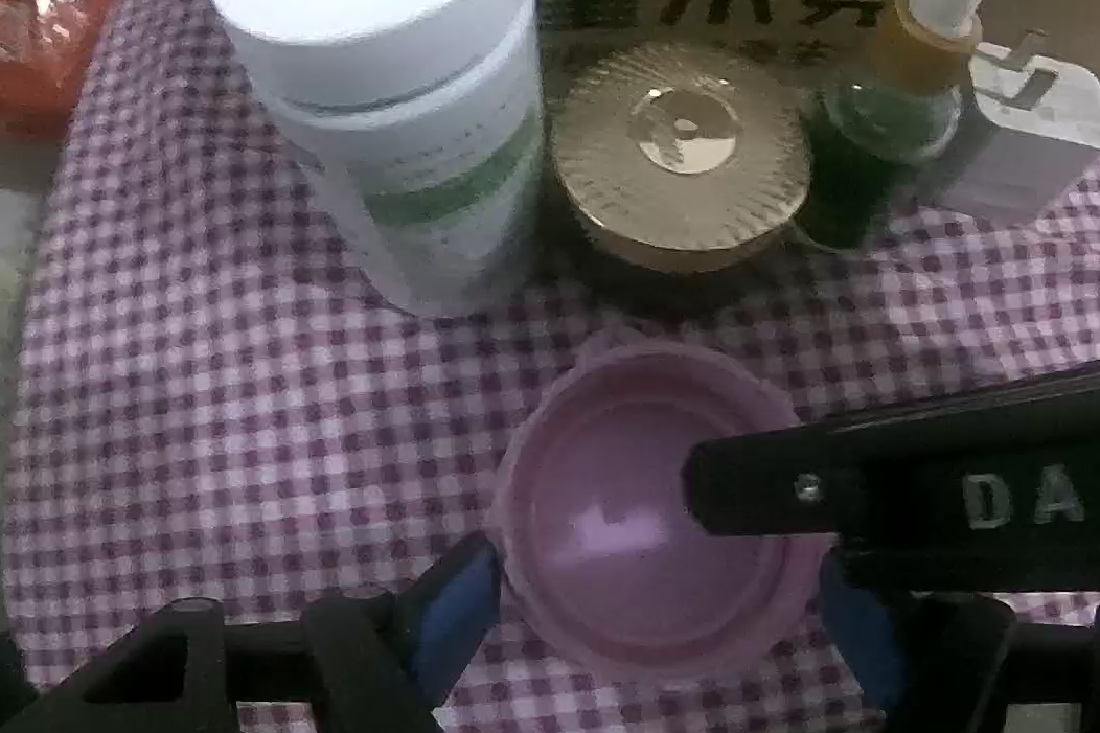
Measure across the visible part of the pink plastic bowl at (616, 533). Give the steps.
Actual span ≈ 6.6 cm
Edge pixels: (588, 666), (738, 365)
Span in pixels = √((738 - 588)² + (666 - 365)²) = 336 px
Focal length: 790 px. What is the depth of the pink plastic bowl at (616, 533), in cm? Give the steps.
Depth = focal length · actual span / span in pixels = 790 · 6.6 / 336 = 15.5 cm
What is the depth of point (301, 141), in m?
0.11
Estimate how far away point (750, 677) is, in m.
0.17
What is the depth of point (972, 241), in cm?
20.5
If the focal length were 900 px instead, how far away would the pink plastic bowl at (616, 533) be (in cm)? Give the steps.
Depth = focal length · actual span / span in pixels = 900 · 6.6 / 336 = 17.7 cm
